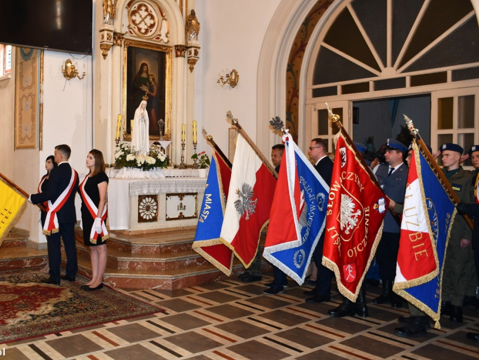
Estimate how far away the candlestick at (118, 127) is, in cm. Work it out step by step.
Edge pixels: (120, 114), (118, 140)
True size ≈ 41.9 cm
Apparent size = √((120 - 118)² + (140 - 114)²) = 26 px
Focal length ≈ 510 px
Depth = focal length · true size / apparent size = 510 · 41.9 / 26 = 821.9 cm
